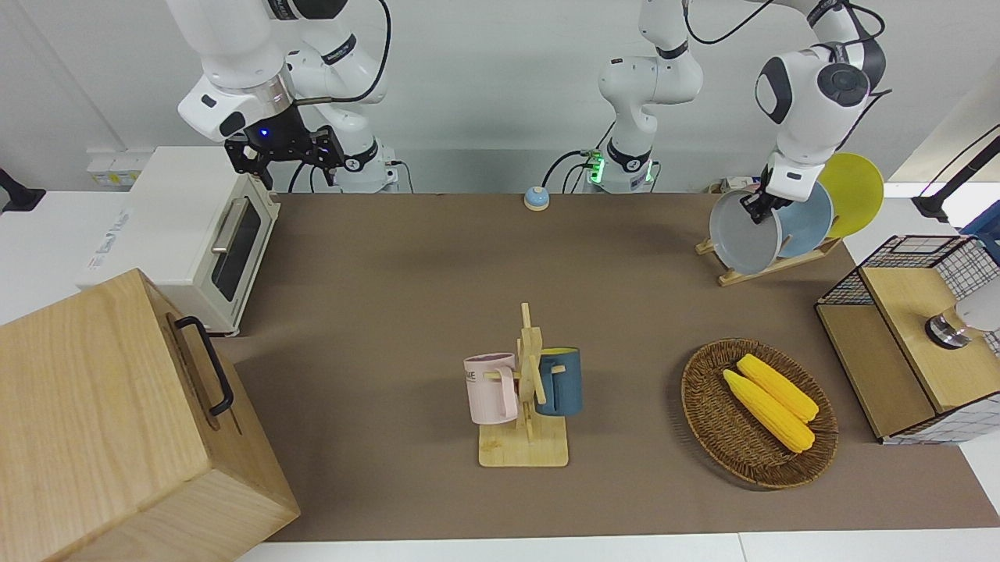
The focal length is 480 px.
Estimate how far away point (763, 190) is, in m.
0.889
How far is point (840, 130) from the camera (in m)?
0.712
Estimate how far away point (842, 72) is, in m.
0.686
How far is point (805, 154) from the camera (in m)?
0.769
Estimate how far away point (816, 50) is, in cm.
75.6
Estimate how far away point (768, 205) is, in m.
0.923
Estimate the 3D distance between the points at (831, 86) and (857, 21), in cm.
19.1
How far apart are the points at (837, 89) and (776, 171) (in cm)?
15.2
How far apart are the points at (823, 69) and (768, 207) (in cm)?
28.7
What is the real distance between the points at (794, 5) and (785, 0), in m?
0.018
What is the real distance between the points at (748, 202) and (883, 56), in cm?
29.0
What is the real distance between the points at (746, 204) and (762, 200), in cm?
2.7
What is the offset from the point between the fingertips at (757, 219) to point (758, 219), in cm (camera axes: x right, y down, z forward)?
-1.0, 0.3, -2.2
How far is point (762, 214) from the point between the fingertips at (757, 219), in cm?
4.9
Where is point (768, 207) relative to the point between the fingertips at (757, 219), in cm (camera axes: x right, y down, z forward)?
-2.1, -1.4, -7.8
